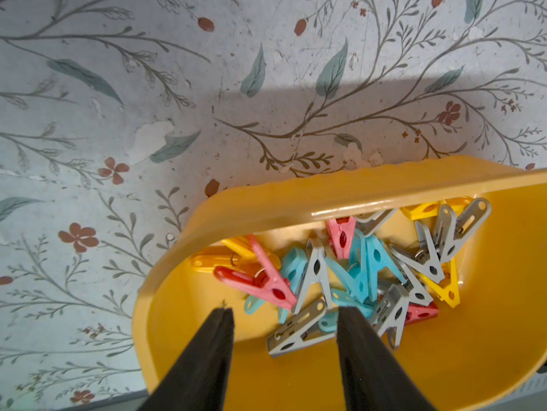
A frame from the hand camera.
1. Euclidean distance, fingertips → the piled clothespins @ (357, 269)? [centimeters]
11
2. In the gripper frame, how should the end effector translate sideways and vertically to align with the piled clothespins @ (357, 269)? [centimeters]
5 to the right; 6 down
